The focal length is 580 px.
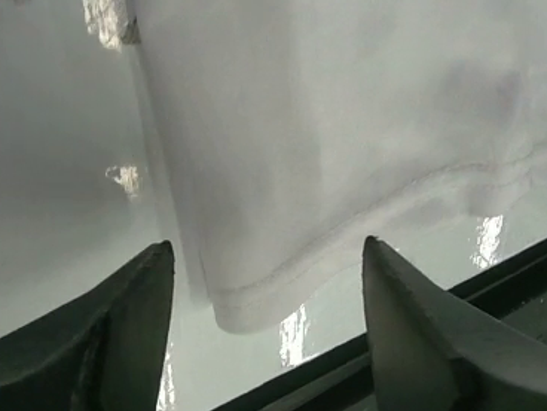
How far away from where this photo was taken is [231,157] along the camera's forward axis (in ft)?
0.548

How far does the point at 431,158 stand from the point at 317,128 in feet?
0.185

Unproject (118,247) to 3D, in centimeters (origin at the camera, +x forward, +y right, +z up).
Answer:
(16.0, -4.2, -1.1)

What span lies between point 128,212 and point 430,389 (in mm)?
96

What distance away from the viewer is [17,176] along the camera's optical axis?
135 mm

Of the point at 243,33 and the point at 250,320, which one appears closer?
the point at 243,33

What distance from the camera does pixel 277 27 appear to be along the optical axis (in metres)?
0.156

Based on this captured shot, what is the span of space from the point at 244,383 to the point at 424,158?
0.105 m

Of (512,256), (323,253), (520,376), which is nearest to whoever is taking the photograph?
(520,376)

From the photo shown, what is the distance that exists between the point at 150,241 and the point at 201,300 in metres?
0.031

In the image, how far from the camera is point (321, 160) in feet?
0.615

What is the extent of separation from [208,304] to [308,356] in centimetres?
6.2

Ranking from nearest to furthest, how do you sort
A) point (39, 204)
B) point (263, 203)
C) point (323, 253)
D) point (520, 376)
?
point (520, 376) < point (39, 204) < point (263, 203) < point (323, 253)

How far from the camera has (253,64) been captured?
15.7 centimetres

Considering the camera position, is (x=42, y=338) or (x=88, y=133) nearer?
(x=42, y=338)

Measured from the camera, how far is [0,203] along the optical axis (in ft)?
0.444

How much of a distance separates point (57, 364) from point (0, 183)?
7.2 cm

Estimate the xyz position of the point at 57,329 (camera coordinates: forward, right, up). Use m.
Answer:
(0.090, -0.033, -0.019)

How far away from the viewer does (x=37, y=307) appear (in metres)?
0.153

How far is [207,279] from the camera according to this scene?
0.181 meters

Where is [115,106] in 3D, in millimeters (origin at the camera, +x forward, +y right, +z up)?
(141, -38, 24)

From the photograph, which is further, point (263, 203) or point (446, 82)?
point (446, 82)

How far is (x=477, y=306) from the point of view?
301 millimetres
